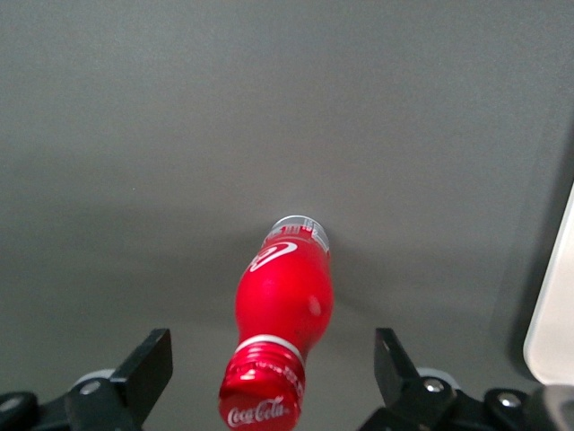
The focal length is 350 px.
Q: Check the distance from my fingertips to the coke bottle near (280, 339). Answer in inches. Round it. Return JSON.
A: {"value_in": 1}
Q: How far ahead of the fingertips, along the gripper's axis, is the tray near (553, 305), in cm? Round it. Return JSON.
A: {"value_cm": 13}
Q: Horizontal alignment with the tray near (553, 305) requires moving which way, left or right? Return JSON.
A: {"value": "right"}
